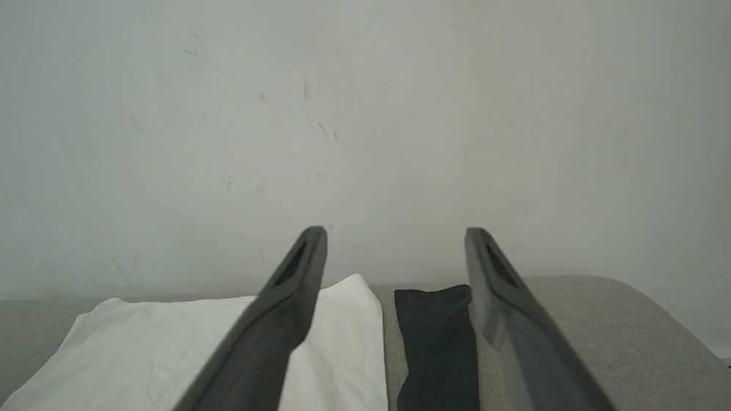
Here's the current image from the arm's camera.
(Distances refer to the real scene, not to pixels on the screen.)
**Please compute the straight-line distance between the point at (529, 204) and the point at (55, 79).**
73.0 centimeters

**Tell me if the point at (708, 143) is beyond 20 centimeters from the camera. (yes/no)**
yes

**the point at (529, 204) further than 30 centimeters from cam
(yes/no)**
yes

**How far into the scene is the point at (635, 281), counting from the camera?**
59.5 centimeters

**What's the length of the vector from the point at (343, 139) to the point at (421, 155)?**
12.0 centimeters

